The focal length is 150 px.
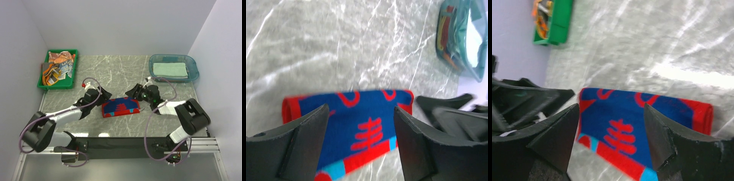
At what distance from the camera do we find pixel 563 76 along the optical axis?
0.496 meters

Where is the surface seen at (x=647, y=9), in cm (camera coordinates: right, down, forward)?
(5.2, -13.3, 24.3)

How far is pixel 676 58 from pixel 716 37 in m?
0.048

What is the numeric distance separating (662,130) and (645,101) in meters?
0.117

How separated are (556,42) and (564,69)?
0.098 meters

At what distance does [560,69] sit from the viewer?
1.726 ft

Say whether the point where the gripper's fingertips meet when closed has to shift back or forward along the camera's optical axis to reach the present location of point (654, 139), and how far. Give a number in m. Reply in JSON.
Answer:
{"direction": "back", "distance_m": 0.042}

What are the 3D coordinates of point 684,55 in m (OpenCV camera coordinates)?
(0.087, -0.044, 0.187)

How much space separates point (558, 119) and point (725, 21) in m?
0.190

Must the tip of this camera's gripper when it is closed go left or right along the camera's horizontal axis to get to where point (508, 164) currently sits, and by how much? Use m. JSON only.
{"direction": "left", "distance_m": 0.036}

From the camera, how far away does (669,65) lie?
202 mm

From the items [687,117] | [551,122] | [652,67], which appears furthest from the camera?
[652,67]

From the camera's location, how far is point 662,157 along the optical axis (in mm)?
89

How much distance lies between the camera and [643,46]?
0.794ft

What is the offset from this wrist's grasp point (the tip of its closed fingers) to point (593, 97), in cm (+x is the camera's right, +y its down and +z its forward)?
(-4.0, -0.4, 14.9)

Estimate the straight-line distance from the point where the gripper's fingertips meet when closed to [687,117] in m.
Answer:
0.081

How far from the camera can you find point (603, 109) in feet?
0.905

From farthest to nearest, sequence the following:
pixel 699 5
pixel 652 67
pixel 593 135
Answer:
pixel 593 135 > pixel 652 67 > pixel 699 5

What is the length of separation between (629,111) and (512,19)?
0.650 metres

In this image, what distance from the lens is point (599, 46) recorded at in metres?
0.342

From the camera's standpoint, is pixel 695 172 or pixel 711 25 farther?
pixel 711 25

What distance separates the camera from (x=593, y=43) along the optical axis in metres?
0.365

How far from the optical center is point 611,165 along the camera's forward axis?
0.271m

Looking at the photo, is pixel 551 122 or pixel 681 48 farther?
pixel 681 48

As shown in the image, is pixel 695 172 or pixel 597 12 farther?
pixel 597 12

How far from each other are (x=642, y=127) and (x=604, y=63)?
167 millimetres

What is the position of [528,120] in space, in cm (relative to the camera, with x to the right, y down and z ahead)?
(-13.1, 4.7, 22.0)
